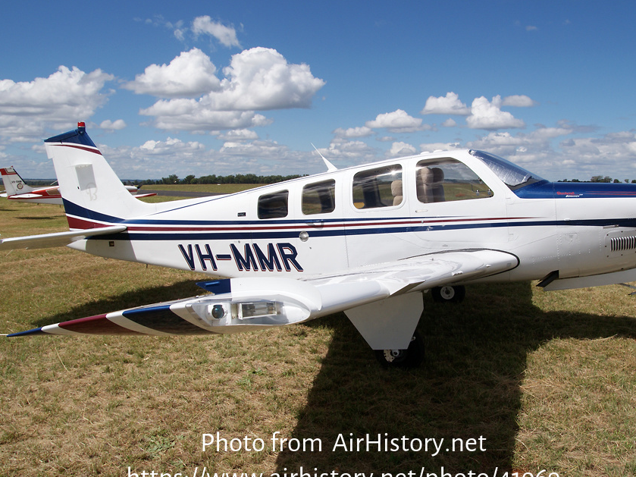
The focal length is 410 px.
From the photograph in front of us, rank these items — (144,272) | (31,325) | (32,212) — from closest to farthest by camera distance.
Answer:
(31,325) < (144,272) < (32,212)

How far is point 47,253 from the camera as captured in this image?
12781mm

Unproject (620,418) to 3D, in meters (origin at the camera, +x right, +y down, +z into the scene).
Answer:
(2.68, 1.60, 3.44)

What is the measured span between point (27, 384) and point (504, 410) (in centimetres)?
508

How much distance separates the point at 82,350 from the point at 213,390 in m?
2.26

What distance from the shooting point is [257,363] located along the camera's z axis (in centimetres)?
505

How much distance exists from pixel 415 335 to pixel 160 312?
10.4ft

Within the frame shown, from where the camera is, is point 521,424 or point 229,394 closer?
point 521,424

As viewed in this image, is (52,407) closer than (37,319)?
Yes

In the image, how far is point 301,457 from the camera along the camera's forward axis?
3376 millimetres

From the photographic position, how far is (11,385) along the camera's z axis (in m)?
4.72

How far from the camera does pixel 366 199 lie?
529 cm

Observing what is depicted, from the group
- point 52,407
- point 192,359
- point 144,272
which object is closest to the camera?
point 52,407

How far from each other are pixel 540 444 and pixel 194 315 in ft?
9.65

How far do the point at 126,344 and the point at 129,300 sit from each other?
2.40 metres

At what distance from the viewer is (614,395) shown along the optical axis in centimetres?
377

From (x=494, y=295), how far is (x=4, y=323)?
824cm

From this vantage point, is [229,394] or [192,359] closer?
[229,394]

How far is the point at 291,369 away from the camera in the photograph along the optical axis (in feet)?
15.9

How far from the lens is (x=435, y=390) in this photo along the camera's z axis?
4160 millimetres

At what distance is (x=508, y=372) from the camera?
4387mm

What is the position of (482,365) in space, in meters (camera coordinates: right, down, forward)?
(1.89, 1.46, 4.57)

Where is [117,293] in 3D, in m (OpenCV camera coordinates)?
(-4.00, 1.11, 8.44)
